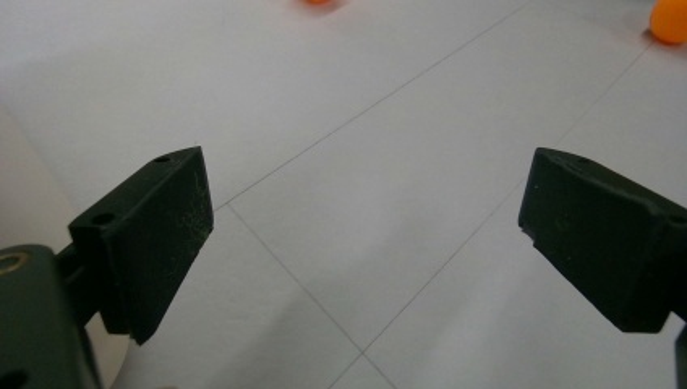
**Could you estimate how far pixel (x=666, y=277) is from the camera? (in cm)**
Approximately 6.3 cm.

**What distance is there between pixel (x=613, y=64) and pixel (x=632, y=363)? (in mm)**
Close to 207 mm.

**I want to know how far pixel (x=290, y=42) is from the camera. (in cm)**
Somewhere near 24.6 cm.

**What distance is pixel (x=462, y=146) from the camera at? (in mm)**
It's about 194 mm away.

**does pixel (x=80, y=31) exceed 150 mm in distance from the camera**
Yes

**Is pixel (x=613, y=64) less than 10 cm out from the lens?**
No

